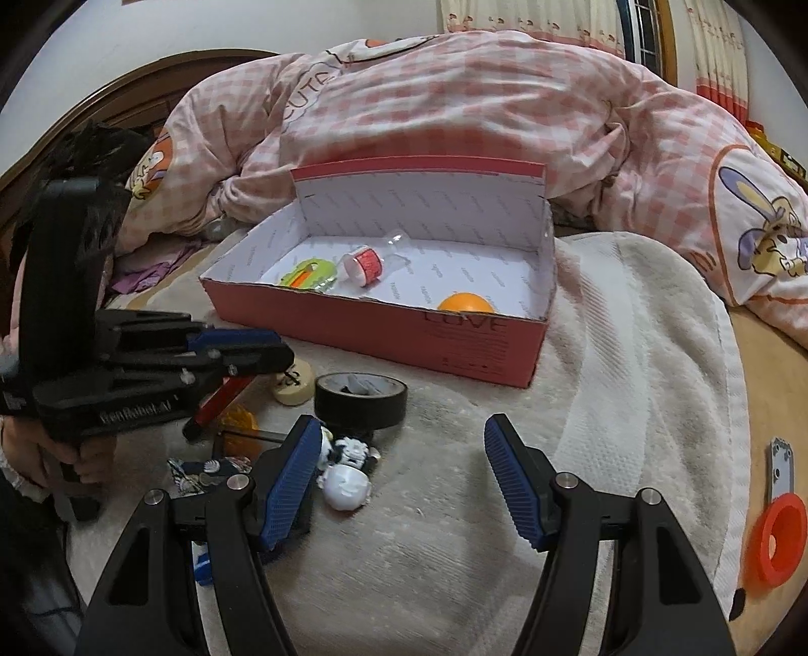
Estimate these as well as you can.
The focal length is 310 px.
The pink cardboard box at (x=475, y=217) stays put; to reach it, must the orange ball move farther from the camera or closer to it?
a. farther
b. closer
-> a.
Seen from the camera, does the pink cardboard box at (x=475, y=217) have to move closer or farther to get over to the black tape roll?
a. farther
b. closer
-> b.
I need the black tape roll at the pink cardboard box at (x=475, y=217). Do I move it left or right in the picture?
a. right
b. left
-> a.
